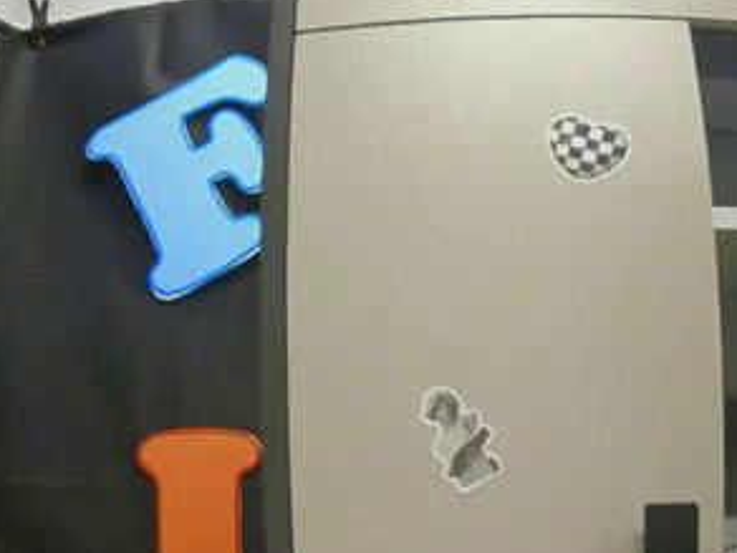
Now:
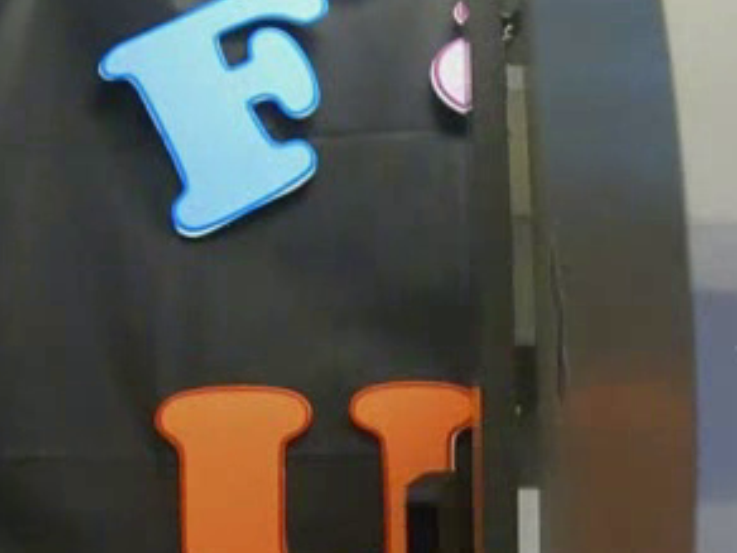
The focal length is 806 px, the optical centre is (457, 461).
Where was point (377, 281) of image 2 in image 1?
hidden
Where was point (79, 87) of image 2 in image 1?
[70, 164]
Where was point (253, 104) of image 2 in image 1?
[214, 181]
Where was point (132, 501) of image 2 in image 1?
[118, 521]
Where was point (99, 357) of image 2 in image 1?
[92, 400]
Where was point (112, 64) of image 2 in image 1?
[96, 145]
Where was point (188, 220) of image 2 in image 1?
[162, 286]
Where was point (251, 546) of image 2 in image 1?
out of view
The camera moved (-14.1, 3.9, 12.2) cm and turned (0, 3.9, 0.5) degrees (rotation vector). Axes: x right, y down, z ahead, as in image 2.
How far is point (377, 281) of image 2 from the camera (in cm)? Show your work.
Same point in image 1: hidden, so can't triangulate
Estimated depth ≈ 73.1 cm
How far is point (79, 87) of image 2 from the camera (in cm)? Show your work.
Same point in image 1: (70, 164)
Lens distortion: too large to triangulate
Estimated depth ≈ 70.6 cm
